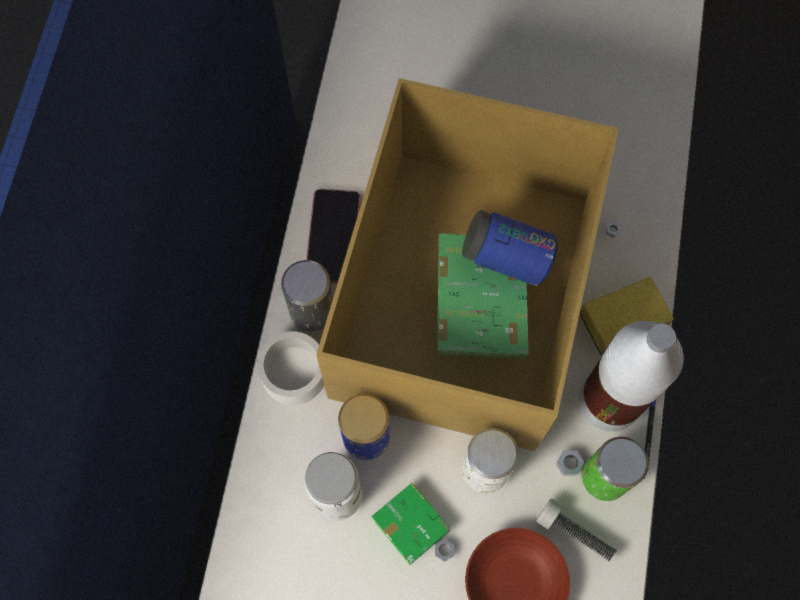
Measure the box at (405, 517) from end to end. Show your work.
Actual size ≈ 8.2 cm
Endpoints: (390, 500), (430, 547)
Size in pixels = sqrt((430 - 390)^2 + (547 - 500)^2) = 62 px
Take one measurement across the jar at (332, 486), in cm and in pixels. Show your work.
Actual size ≈ 6.5 cm
Endpoints: (308, 494), (358, 478)
Size in pixels = sqrt((358 - 308)^2 + (494 - 478)^2) = 52 px
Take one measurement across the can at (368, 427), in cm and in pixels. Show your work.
Actual size ≈ 6.3 cm
Endpoints: (339, 427), (388, 427)
Size in pixels = 388 - 339 = 49 px
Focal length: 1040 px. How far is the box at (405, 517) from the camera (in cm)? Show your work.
Distance from the camera = focal length * actual size / size in pixels = 1040 * 8.2 / 62 = 137.5 cm
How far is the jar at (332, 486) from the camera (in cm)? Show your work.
Distance from the camera = focal length * actual size / size in pixels = 1040 * 6.5 / 52 = 130.0 cm
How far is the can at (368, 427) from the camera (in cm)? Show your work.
Distance from the camera = focal length * actual size / size in pixels = 1040 * 6.3 / 49 = 133.7 cm
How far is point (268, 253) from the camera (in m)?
2.383
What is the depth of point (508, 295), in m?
1.424
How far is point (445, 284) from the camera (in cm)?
142.5
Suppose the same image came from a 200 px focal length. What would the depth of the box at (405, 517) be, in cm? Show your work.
Distance from the camera = focal length * actual size / size in pixels = 200 * 8.2 / 62 = 26.5 cm
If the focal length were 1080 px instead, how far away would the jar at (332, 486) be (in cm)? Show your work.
Distance from the camera = focal length * actual size / size in pixels = 1080 * 6.5 / 52 = 135.0 cm
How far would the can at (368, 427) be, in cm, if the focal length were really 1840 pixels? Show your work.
Distance from the camera = focal length * actual size / size in pixels = 1840 * 6.3 / 49 = 236.6 cm
